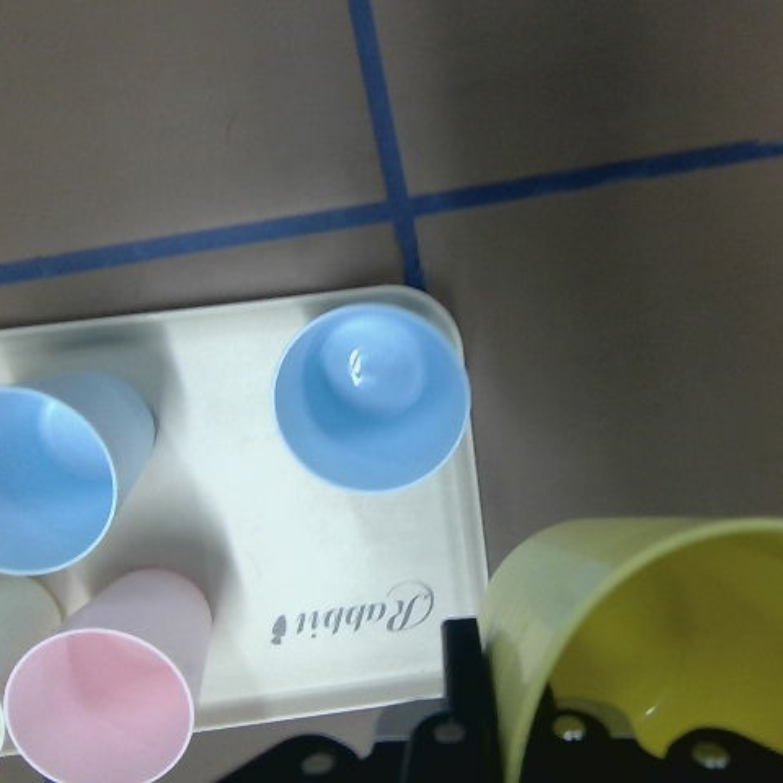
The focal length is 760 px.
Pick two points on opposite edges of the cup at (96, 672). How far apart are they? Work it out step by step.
Physical span ≈ 7.1 cm
Edges: (22, 659), (197, 691)
Span in the image = √((197 − 22)² + (691 − 659)²) = 178 px
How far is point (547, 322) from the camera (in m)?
0.376
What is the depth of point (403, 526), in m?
0.393
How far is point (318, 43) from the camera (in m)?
0.343
